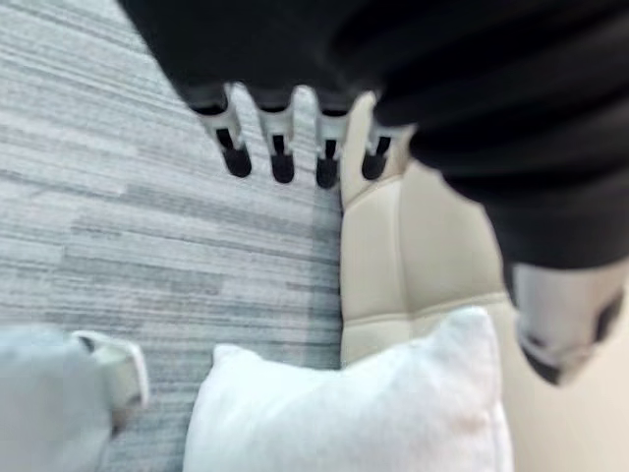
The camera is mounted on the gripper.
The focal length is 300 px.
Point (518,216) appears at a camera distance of 0.079 metres.
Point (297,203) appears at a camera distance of 0.537 metres.
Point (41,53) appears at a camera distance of 0.430 metres.
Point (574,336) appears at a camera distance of 0.101 metres.
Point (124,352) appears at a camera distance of 0.200 metres.
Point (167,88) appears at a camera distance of 0.500 metres.
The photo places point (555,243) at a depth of 0.080 metres.
